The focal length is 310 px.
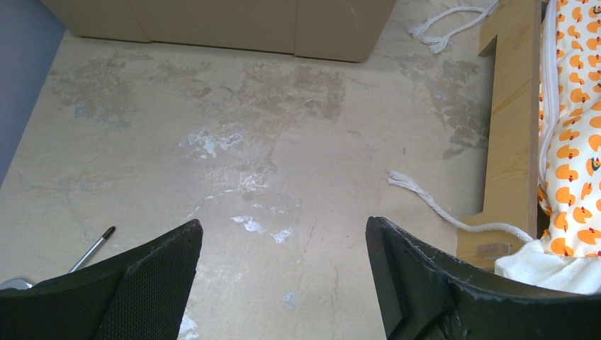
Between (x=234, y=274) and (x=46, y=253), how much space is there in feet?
0.66

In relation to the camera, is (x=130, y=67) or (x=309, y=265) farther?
(x=130, y=67)

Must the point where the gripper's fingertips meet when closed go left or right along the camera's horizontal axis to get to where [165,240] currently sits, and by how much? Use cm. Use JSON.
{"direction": "left", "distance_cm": 4.2}

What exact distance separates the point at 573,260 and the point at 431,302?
0.24 m

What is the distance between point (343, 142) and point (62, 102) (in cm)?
36.3

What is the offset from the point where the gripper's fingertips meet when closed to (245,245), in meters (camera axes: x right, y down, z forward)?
(-0.060, 0.058, 0.196)

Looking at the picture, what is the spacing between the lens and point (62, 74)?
0.40 m

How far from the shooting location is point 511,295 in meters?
0.06

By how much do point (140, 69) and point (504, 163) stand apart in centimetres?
46.2

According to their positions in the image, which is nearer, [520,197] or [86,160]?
[520,197]

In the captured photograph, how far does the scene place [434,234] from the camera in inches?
14.44

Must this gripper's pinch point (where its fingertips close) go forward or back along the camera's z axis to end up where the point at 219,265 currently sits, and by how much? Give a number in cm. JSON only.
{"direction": "forward", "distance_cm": 18.7}

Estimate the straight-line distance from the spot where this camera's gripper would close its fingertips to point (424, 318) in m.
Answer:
0.08

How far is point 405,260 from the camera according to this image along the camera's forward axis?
0.10 meters

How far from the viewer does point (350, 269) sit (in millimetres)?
345

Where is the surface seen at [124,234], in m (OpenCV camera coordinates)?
(-0.202, 0.069, 0.337)

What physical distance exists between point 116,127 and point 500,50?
1.667ft

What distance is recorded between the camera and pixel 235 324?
31.7cm

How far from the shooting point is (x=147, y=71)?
0.41 meters

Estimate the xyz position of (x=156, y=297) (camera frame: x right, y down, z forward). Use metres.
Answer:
(-0.047, 0.040, 0.096)

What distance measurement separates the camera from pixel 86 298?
0.07 metres

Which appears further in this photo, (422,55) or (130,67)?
(422,55)

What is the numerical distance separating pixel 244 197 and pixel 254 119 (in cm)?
10.6

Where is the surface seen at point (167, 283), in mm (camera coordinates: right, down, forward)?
(-47, 38, 103)

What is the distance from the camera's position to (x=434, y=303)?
0.257 ft

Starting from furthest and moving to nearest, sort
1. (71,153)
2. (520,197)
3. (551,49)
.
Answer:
(71,153), (551,49), (520,197)

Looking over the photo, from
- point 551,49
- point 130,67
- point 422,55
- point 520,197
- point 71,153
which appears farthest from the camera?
point 422,55
